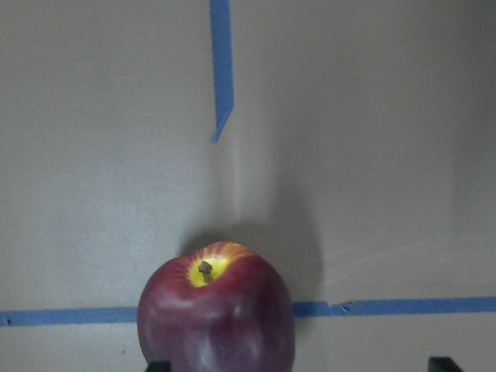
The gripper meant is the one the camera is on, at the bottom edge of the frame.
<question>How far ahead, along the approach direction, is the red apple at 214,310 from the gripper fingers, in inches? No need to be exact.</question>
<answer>1 in</answer>
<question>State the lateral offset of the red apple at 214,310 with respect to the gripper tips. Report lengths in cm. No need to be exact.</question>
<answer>left by 3 cm</answer>
